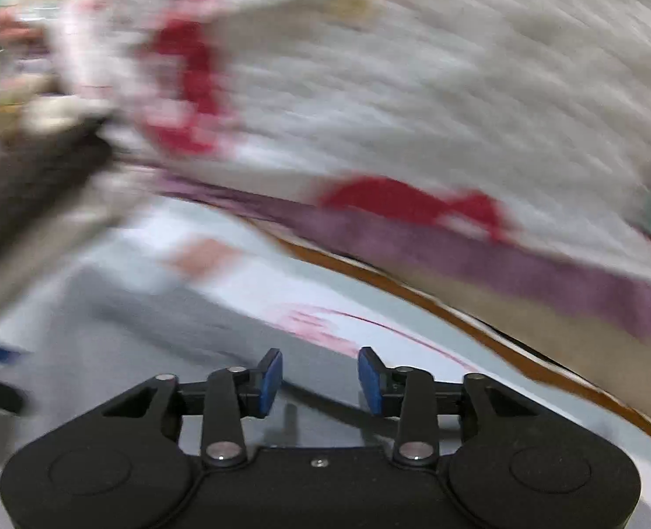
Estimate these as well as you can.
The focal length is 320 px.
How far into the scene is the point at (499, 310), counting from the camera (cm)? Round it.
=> Estimated at 25 centimeters.
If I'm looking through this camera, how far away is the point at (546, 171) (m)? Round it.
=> Somewhere near 0.18 meters.
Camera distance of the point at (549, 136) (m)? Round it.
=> I'd estimate 0.16 meters.
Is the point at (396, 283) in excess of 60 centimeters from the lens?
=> no
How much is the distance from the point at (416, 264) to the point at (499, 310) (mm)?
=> approx 83 millimeters
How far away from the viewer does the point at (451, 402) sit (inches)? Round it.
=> Roughly 3 inches.
